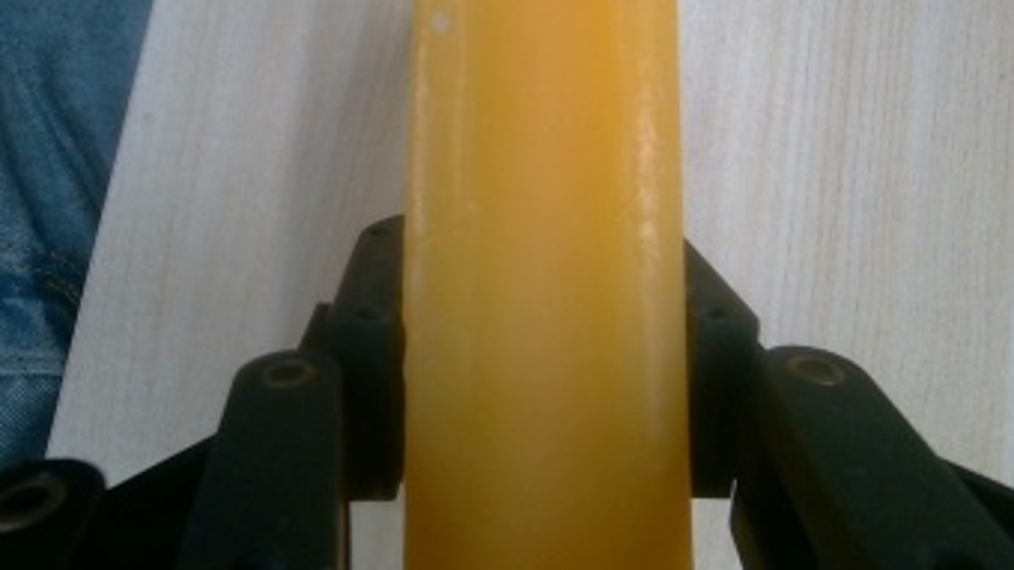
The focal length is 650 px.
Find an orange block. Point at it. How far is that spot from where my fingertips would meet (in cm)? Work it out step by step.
Where the fingertips would meet: pixel (506, 258), depth ≈ 11.2 cm
Orange block: pixel (544, 222), depth ≈ 7.1 cm
Forward = object depth - fingertip depth = 7.1 - 11.2 = -4.1 cm
Right of the fingertips ≈ 0.1 cm
Down from the fingertips ≈ -0.6 cm
Distance = √(forward² + right² + down²) = √((-4.1)² + 0.1² + (-0.6)²) = 4.1 cm
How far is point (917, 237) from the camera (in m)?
0.137
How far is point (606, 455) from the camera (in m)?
0.069
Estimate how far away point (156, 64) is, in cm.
13.0
